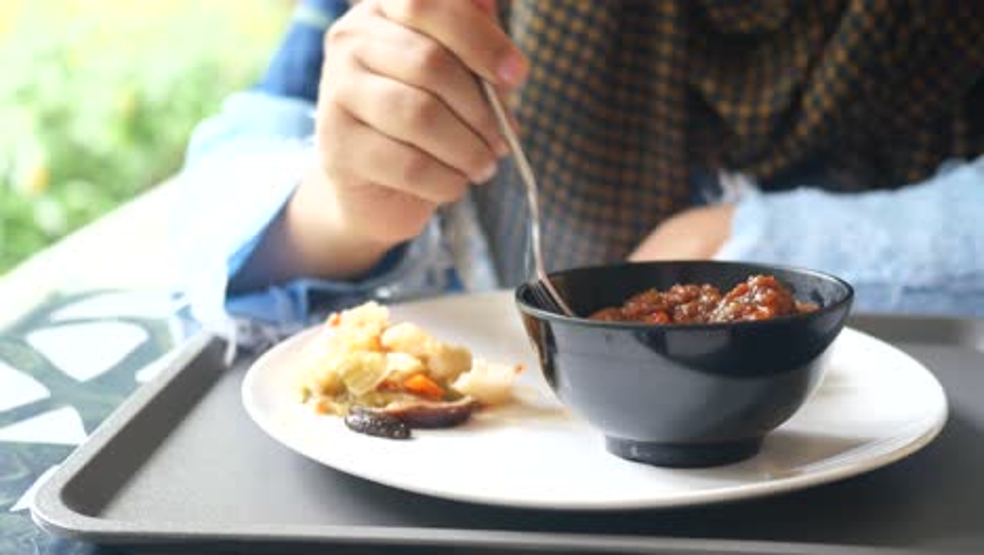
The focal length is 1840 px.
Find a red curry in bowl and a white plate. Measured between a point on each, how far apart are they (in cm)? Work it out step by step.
Red curry in bowl: at (709, 303), depth ≈ 66.3 cm
White plate: at (577, 457), depth ≈ 65.0 cm
Offset across the image ≈ 7.3 cm
Depth offset = 66.3 − 65.0 = 1.3 cm
Distance = √(offset across the image² + depth offset²) = √(7.3² + 1.3²) = 7.4 cm
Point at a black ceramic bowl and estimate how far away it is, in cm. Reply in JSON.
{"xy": [684, 362], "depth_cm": 61.0}
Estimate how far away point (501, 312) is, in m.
0.854
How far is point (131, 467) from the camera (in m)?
0.669
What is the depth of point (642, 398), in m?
0.621
